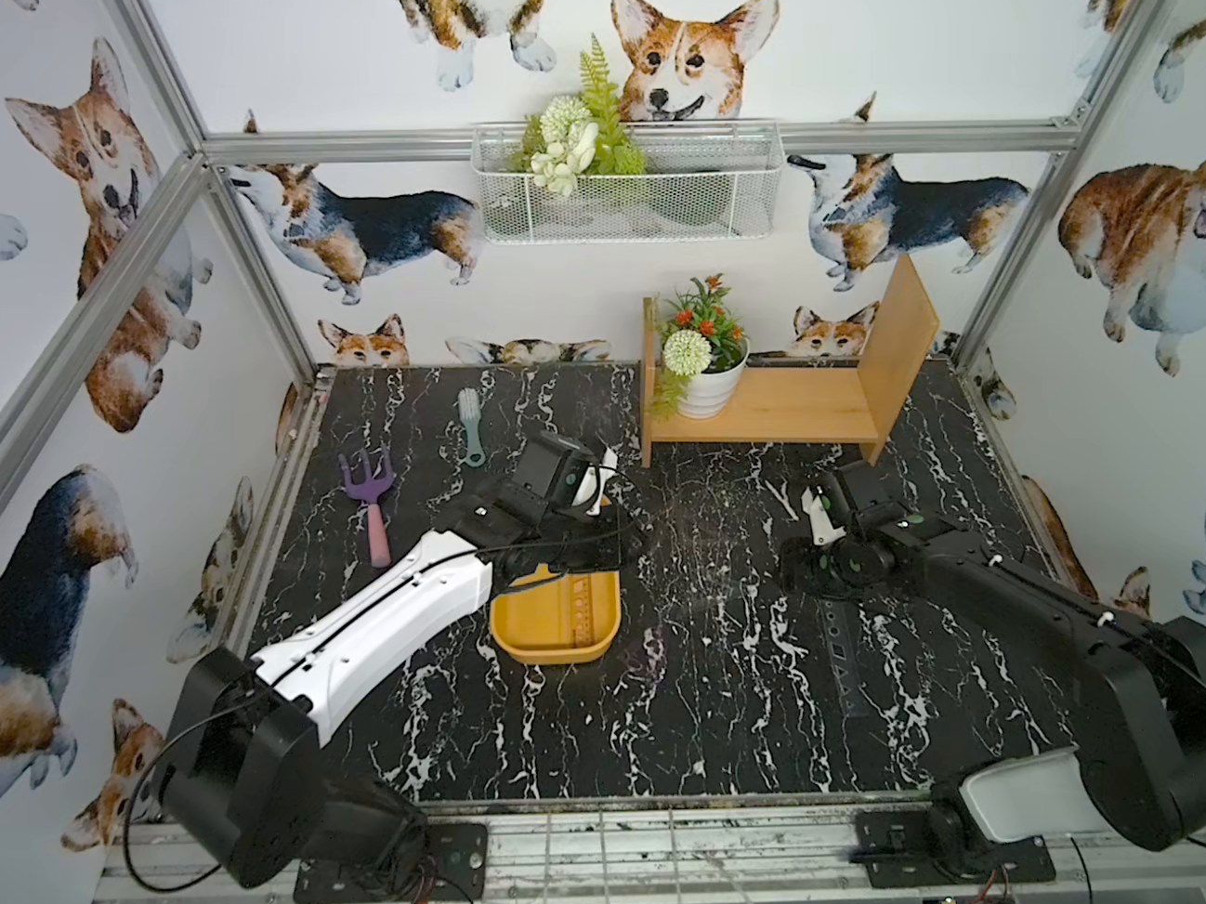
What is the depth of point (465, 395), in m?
1.186
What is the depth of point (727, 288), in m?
0.972
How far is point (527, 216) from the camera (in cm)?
89.9
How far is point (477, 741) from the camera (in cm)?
83.8
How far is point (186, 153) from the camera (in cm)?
91.6
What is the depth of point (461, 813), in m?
0.802
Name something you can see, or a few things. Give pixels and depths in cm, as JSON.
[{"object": "white potted plant", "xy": [710, 391], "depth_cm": 98.8}, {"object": "purple pink garden fork", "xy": [371, 484], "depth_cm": 108.1}, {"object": "green fern white flowers", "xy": [573, 138], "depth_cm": 80.3}, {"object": "teal cleaning brush", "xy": [469, 401], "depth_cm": 118.0}, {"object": "wooden shelf", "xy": [773, 404], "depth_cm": 107.9}]
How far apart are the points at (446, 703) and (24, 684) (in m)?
0.421
